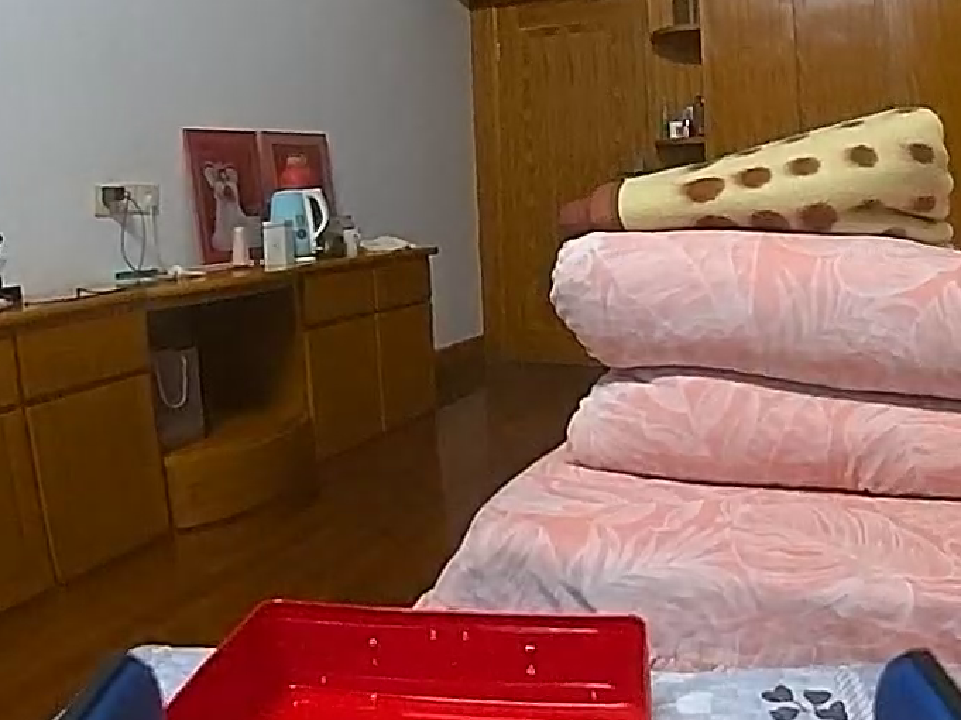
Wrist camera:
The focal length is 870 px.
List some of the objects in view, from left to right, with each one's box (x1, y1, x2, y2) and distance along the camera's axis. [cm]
wooden cabinet: [25, 376, 169, 583], 180.2 cm
framed red picture: [183, 128, 271, 264], 273.4 cm
framed red picture: [257, 131, 340, 213], 311.7 cm
wooden cabinet: [305, 311, 384, 460], 266.3 cm

